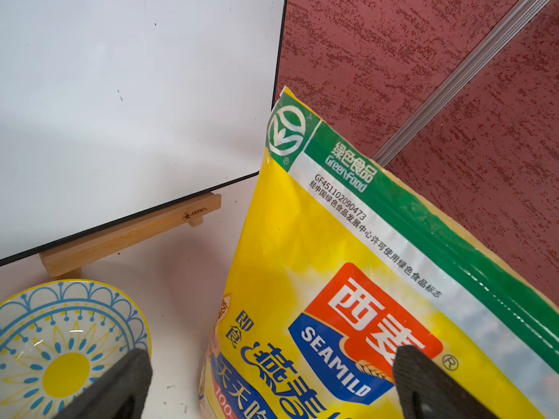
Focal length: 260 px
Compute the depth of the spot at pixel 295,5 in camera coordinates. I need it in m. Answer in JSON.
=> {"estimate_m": 0.428}
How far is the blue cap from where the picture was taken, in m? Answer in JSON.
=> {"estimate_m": null}
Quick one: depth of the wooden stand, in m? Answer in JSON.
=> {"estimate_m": 0.261}
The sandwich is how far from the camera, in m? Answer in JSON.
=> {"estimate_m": null}
